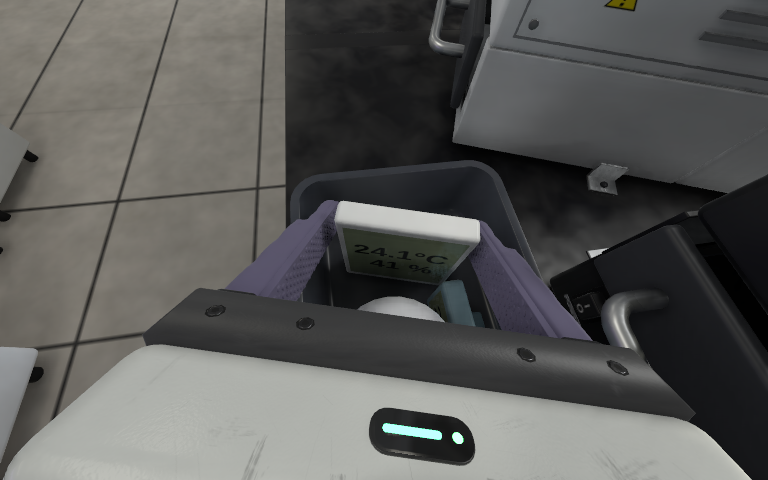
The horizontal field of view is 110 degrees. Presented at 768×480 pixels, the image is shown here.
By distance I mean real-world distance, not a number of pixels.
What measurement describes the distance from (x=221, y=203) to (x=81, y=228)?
56.2 cm

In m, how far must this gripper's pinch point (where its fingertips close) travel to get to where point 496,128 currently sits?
0.156

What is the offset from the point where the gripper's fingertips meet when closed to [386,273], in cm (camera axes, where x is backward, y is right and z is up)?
(-1.6, -1.2, -3.9)

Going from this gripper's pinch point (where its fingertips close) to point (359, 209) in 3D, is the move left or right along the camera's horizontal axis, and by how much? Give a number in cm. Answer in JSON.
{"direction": "left", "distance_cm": 2.9}

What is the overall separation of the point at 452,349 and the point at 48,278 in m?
1.657

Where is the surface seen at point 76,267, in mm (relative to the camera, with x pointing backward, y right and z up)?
(-1079, -1225, -110)

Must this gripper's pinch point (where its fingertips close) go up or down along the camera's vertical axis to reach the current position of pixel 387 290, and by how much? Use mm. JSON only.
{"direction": "down", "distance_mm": 55}

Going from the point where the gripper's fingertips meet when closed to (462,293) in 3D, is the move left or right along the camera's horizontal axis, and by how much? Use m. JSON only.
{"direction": "right", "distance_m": 0.038}

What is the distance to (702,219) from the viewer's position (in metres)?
0.130

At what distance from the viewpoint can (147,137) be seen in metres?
1.369

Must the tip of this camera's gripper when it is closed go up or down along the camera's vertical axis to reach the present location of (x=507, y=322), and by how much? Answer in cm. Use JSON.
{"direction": "down", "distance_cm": 4.9}

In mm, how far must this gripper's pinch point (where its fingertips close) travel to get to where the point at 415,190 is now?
47

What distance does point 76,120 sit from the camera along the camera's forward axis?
1393mm

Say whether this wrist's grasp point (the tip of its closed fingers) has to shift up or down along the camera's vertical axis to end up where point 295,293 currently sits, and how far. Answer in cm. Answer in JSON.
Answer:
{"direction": "down", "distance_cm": 3.7}

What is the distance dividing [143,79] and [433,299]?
2.163 meters

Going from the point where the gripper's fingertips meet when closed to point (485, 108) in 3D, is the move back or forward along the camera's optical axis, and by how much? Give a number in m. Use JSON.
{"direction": "forward", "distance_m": 0.049}

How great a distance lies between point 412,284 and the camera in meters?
0.239

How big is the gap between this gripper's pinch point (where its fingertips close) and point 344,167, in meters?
0.122

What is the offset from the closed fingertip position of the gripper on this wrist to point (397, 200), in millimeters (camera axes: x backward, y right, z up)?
(-39, -2, 25)

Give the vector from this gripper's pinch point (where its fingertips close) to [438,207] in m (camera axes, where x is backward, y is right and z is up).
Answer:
(-0.058, 0.039, 0.020)
